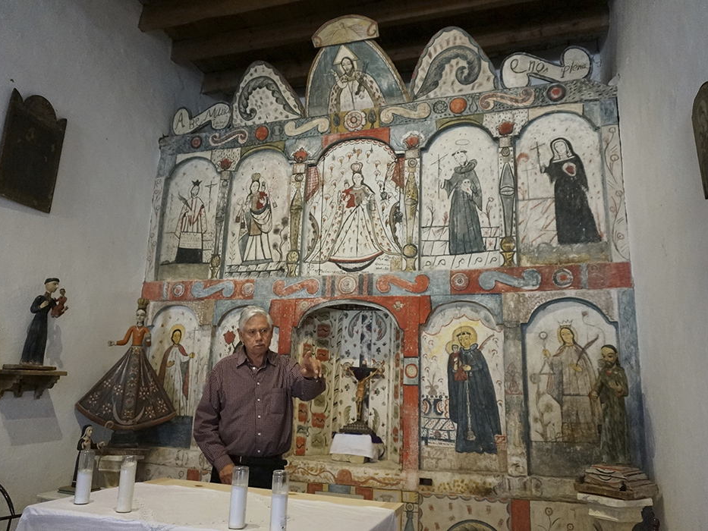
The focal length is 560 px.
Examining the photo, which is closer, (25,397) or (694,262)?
(694,262)

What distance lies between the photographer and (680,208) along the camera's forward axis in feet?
12.3

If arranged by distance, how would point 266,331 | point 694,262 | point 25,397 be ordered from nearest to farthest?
point 694,262
point 266,331
point 25,397

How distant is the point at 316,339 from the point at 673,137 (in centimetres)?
405

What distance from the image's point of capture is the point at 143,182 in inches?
273

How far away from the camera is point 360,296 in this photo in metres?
5.88

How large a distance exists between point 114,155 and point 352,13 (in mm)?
3360

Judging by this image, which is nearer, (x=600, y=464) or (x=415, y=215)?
(x=600, y=464)

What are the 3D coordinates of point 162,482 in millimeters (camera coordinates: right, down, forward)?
(-1223, 1390, 3599)

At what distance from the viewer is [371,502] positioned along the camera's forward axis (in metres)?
3.12

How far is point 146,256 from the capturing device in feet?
22.6

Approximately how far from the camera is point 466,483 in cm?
505

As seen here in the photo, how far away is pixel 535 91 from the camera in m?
5.84

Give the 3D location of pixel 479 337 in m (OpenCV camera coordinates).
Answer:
(1.21, 0.69, 5.43)

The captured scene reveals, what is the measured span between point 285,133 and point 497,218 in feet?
8.84

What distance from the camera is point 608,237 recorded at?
533cm

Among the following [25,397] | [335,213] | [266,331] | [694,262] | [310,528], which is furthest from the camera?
[335,213]

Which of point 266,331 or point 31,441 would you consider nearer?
point 266,331

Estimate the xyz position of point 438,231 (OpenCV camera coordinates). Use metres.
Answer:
(0.87, -0.35, 5.87)

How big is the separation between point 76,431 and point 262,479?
2879 millimetres

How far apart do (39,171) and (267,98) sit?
2.69 metres

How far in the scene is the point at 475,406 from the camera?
5.28 meters

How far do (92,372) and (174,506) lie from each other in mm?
3666
